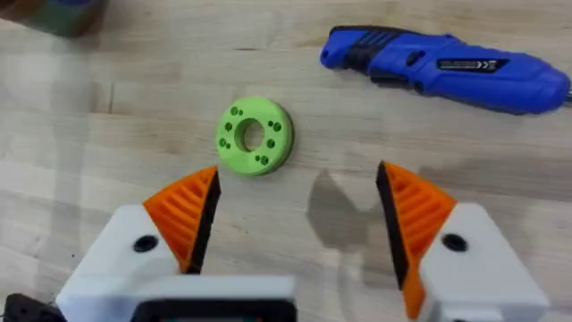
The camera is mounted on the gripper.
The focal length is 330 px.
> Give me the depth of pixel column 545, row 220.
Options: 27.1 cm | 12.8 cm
27.1 cm
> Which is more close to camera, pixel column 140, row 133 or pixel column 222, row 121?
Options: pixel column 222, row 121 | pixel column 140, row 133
pixel column 222, row 121
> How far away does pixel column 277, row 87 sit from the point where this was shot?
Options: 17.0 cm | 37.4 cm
37.4 cm
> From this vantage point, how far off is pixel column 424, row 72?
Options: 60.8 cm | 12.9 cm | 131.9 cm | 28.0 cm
28.0 cm
